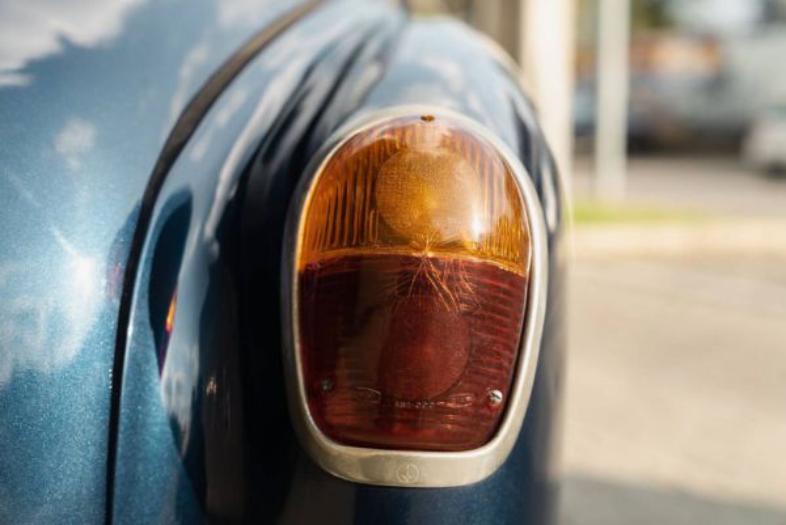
Q1. Along its longest axis, how long is the chrome trim bezel? Tell me briefly.
A1. About 17.0 cm.

Q2. I need the width of the chrome trim bezel. Tell me briefly.
A2. About 11.4 cm across.

Q3. distance camera the chrome trim bezel
Tell me briefly.
A3. I'd say 66.0 cm.

